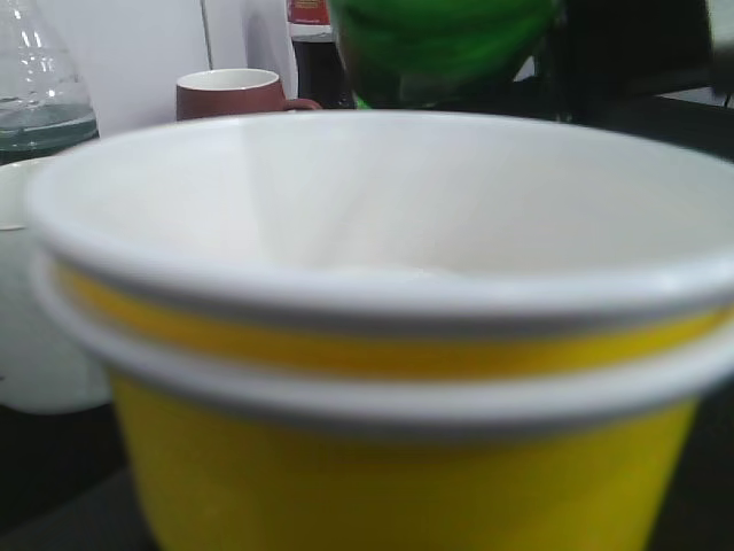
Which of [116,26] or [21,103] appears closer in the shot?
[21,103]

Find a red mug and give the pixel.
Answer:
(228, 94)

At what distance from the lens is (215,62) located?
604mm

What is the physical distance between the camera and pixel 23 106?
31.8cm

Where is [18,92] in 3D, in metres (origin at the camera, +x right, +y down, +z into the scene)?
(-0.196, -0.092, 0.321)

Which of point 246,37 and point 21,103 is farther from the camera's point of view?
point 246,37

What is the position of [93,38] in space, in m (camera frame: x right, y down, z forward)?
(-0.231, -0.184, 0.481)

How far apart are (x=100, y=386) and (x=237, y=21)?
0.49 meters

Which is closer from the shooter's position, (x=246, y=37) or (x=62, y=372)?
(x=62, y=372)

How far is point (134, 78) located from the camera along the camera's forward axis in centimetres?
52.6

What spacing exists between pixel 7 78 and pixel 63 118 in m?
0.03

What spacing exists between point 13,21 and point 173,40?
0.796 ft

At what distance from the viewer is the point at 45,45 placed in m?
0.34

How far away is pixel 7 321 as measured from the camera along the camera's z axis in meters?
0.21

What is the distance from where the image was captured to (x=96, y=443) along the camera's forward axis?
22.1cm

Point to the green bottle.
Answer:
(443,46)

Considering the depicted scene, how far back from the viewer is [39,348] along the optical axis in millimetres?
216

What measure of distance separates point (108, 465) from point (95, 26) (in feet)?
1.32

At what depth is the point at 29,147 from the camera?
30.7cm
